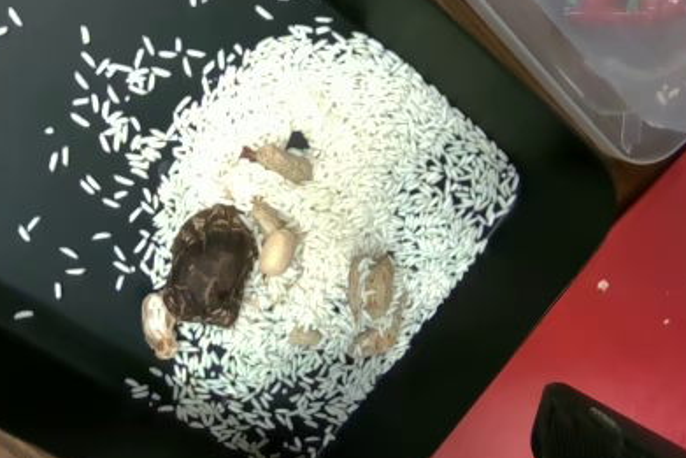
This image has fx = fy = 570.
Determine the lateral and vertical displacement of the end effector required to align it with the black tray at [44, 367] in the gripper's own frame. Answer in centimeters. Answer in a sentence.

It's 8.0 centimeters to the left and 7.2 centimeters down.

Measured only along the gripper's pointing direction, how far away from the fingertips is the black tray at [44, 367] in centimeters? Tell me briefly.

Still 9.3 centimeters.

